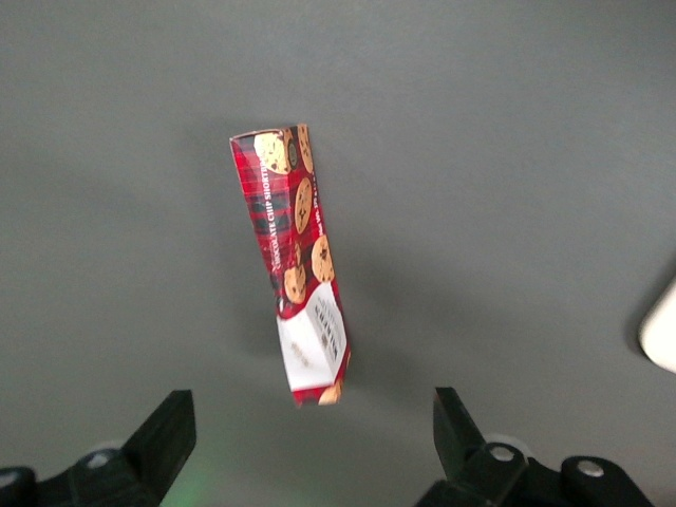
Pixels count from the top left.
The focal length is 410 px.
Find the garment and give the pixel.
not in this picture
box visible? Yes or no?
yes
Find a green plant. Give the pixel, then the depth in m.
no green plant visible
